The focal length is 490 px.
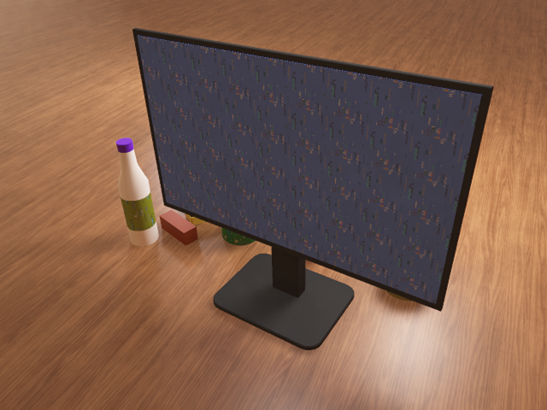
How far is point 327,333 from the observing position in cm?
81.8

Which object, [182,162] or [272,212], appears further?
[182,162]

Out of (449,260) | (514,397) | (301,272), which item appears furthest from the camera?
(301,272)

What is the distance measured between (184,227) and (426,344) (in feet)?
1.731

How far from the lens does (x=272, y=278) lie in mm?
932

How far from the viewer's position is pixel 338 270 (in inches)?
30.78

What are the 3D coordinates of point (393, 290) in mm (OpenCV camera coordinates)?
(181, 129, 739)

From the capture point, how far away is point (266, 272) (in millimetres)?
947

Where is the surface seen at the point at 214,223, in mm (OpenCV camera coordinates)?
(-107, 34, 898)

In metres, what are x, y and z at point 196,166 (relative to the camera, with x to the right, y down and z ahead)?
(-0.134, -0.066, 0.850)

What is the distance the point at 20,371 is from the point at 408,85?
2.361ft

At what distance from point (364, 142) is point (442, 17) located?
7.551 ft

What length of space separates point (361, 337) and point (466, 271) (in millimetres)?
277

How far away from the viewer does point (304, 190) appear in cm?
73.8

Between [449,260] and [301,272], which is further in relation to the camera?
[301,272]

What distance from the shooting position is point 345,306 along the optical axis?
86.7 centimetres

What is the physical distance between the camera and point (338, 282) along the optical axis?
3.012 feet

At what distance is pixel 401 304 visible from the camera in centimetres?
88.0

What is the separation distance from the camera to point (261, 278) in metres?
0.931

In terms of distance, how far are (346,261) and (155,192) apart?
622 millimetres

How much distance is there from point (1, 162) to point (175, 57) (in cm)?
87.4

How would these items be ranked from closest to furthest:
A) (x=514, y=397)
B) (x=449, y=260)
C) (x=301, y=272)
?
1. (x=449, y=260)
2. (x=514, y=397)
3. (x=301, y=272)

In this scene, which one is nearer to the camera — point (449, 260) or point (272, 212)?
point (449, 260)
